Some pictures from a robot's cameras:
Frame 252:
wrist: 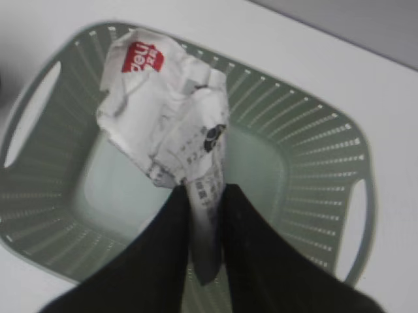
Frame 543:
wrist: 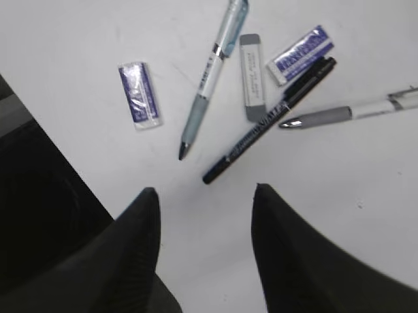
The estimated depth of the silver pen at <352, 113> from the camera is 249 millimeters.
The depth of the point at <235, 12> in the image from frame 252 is 295 millimeters.
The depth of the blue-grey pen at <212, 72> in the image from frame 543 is 245 millimeters.
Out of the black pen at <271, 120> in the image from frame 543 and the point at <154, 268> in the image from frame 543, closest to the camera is the point at <154, 268> in the image from frame 543.
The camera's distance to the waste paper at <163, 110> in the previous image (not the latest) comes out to 104 millimeters.
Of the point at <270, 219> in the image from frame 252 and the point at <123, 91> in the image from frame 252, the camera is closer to the point at <123, 91> in the image from frame 252.
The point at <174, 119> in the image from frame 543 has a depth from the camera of 253 millimeters.
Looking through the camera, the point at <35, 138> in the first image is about 176 millimeters away.
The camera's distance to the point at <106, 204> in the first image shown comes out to 246 millimeters.
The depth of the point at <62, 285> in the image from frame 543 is 62 millimeters.
